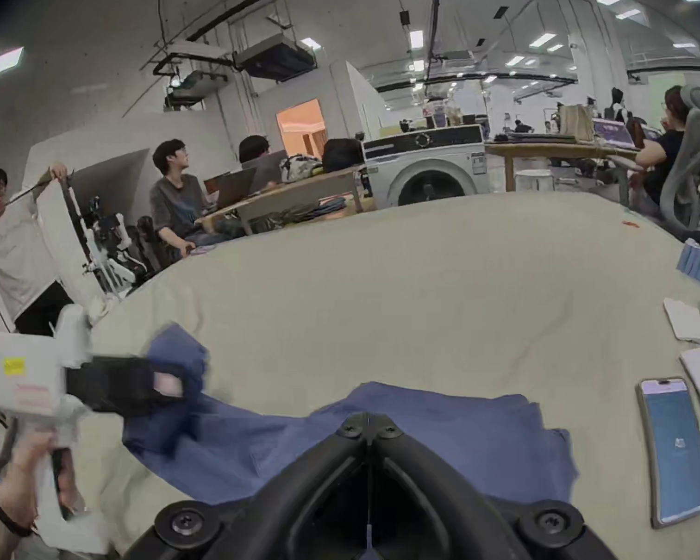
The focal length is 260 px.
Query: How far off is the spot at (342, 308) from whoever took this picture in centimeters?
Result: About 41.4 centimeters.
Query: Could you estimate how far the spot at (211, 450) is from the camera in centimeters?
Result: The camera is 16.9 centimeters from the spot at (211, 450).
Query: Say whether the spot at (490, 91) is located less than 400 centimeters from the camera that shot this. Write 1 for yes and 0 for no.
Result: 0
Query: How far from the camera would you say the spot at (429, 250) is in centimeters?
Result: Somewhere near 53.5 centimeters.
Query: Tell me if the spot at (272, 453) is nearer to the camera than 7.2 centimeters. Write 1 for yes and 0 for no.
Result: 0
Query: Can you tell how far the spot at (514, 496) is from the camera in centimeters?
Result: 10.2 centimeters, roughly.
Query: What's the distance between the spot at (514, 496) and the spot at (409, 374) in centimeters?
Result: I get 16.6 centimeters.
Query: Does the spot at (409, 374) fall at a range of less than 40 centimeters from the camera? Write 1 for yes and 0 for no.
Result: 1
